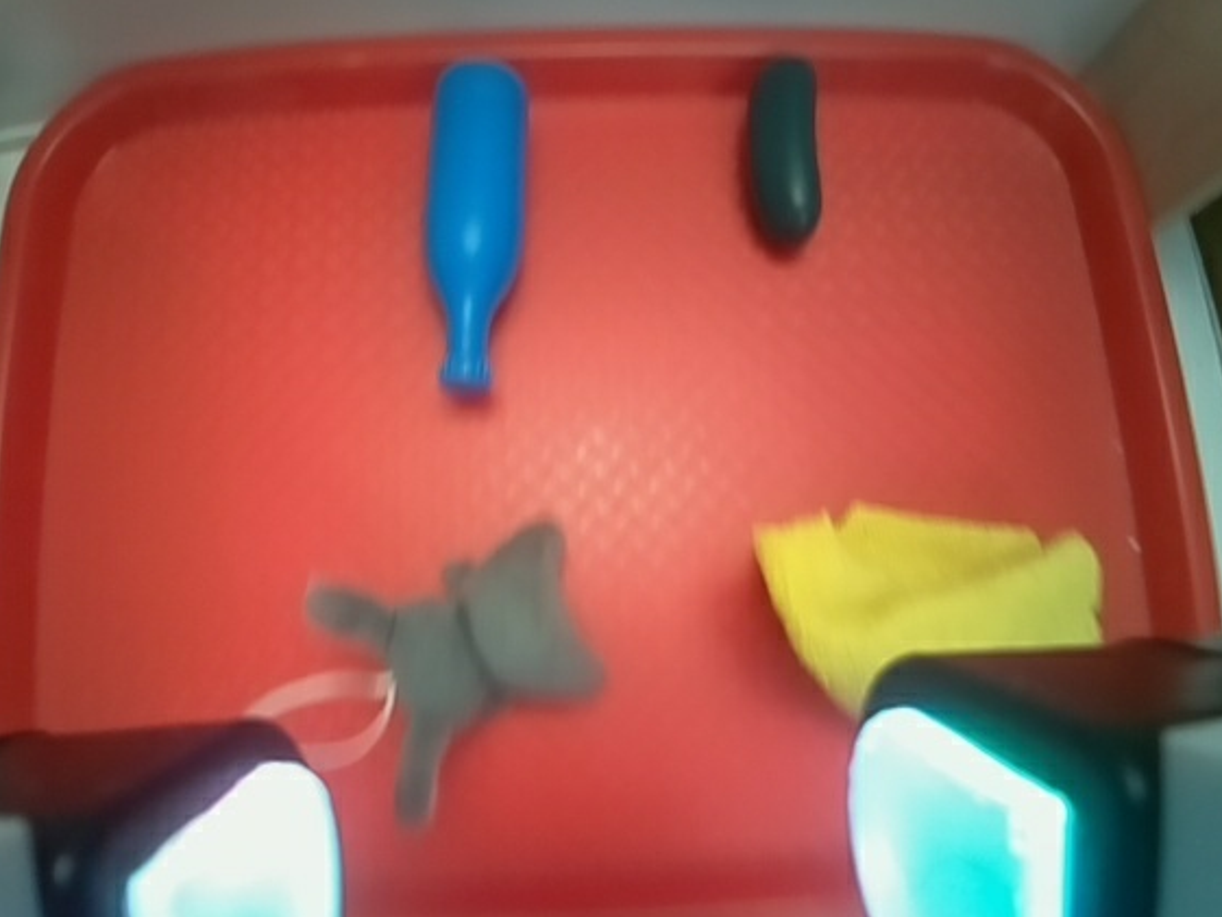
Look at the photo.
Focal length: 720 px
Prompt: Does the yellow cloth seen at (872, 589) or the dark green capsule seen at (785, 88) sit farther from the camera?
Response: The dark green capsule

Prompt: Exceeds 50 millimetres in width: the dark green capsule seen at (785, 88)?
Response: No

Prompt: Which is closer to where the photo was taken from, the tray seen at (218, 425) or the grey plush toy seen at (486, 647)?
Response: The grey plush toy

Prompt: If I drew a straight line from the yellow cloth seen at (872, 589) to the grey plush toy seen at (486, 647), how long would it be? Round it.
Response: 11 centimetres

